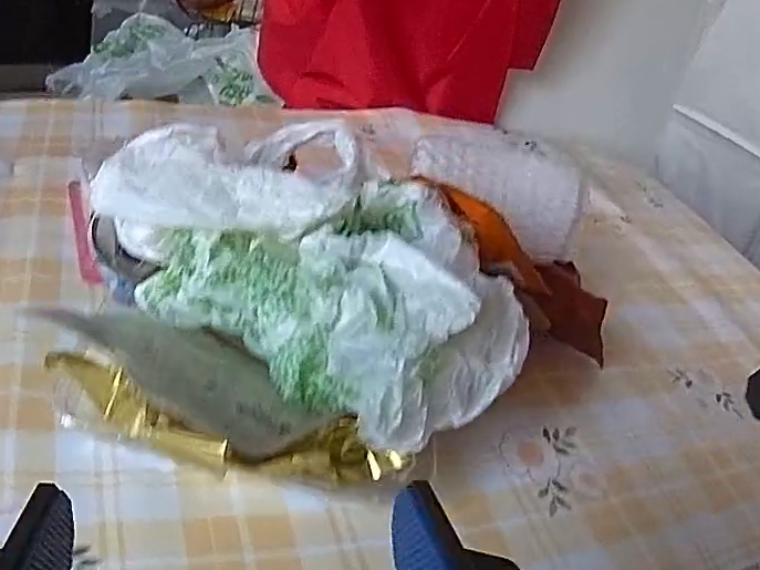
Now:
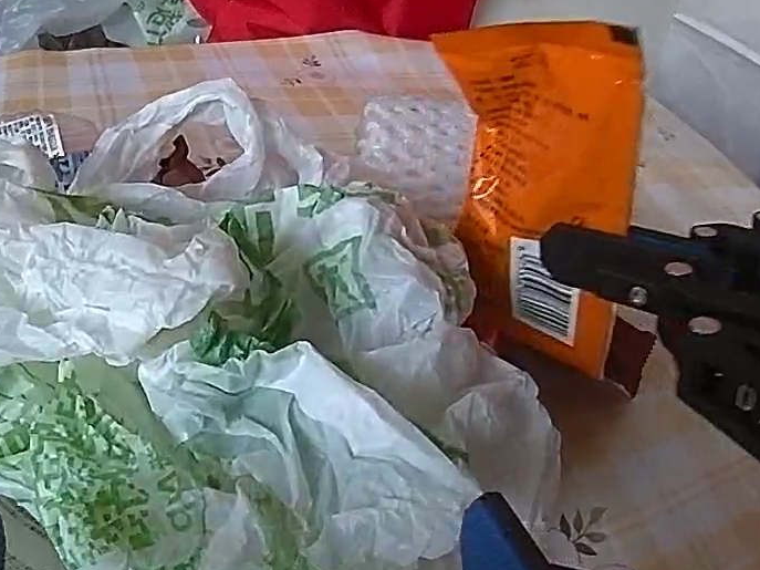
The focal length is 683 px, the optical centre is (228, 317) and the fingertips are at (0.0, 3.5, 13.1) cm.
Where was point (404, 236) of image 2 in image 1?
[441, 203]
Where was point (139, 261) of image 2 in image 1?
[305, 187]
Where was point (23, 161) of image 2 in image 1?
[214, 143]
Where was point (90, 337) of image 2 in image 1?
[280, 219]
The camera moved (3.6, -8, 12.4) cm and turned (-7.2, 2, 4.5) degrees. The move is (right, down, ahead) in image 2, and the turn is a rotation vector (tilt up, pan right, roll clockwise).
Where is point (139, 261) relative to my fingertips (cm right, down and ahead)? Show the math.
Match in image 1: (305, 187)
Lens distortion: small
Corrected for the turn = (305, 187) rotated by (7.2, -2, -4.5) degrees = (269, 91)
Parallax in y = 91 − 261 = -170 px
Pixels from centre = 91 − 317 = -226 px
Depth = (focal length × move down − pixels from centre × move ahead) / parallax = (683 × (-8) − (-226) × 12.4) / (-170) = (-5464 − (-2802.4)) / (-170) = -2661.6 / (-170) = 15.7 cm
Right of the camera = (x − centre x) × depth / focal length = (139 − 228) × 15.7 / 683 = -2.0 cm
Down from the camera = (y − centre y) × depth / focal length = (261 − 317) × 15.7 / 683 = -1.3 cm
From the fingertips = (right, down, depth) − fingertips = (-2.0, -1.3, 15.7) − (0.0, 3.5, 13.1) = (-2.0, -4.8, 2.6) cm
Would closing now pinch that exact spot? no
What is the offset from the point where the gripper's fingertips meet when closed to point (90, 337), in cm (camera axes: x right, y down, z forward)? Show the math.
Match in image 1: (280, 219)
Lens distortion: small
Corrected for the turn = (280, 219) rotated by (7.2, -2, -4.5) degrees = (246, 127)
Parallax in y = 127 − 337 = -210 px
Pixels from centre = 127 − 317 = -190 px
Depth = (focal length × move down − pixels from centre × move ahead) / parallax = (683 × (-8) − (-190) × 12.4) / (-210) = (-5464 − (-2356)) / (-210) = -3108 / (-210) = 14.8 cm
Right of the camera = (x − centre x) × depth / focal length = (90 − 228) × 14.8 / 683 = -3.0 cm
Down from the camera = (y − centre y) × depth / focal length = (337 − 317) × 14.8 / 683 = 0.4 cm
From the fingertips = (right, down, depth) − fingertips = (-3.0, 0.4, 14.8) − (0.0, 3.5, 13.1) = (-3.0, -3.1, 1.7) cm
Would closing now pinch that exact spot? no
